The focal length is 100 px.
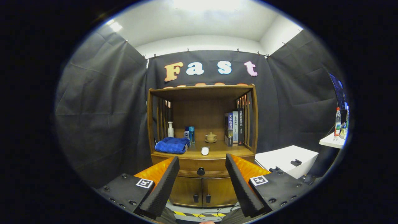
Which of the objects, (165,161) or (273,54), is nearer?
(165,161)

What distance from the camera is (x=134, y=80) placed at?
1.09 metres

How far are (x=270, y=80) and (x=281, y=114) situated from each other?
0.62m

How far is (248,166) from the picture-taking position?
0.322ft

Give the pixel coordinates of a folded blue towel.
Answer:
[171,145]

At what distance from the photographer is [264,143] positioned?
3.790ft

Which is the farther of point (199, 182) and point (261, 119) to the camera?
point (261, 119)

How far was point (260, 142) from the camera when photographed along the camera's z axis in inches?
45.91

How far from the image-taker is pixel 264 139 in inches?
45.65

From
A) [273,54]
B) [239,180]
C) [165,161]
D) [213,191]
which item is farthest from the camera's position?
[273,54]

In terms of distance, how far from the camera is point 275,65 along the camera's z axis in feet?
3.80

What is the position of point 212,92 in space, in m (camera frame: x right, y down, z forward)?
(0.065, -0.163, 0.600)

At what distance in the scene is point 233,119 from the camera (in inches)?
24.96

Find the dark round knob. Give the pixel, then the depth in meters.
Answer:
[200,171], 0.444 meters

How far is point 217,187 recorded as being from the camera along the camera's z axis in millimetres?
445

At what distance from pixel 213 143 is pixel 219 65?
125.2 centimetres

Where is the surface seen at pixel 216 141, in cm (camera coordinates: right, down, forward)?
(11.9, 23.2, 77.5)

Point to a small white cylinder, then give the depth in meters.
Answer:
[204,151], 0.502 meters

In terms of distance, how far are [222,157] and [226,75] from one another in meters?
1.25

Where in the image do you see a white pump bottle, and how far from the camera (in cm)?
(170,129), 73.5 cm

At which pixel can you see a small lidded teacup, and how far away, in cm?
(210, 137), 74.1 cm

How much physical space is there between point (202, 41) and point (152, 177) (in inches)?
86.41

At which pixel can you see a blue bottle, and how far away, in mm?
(191,134), 735 mm
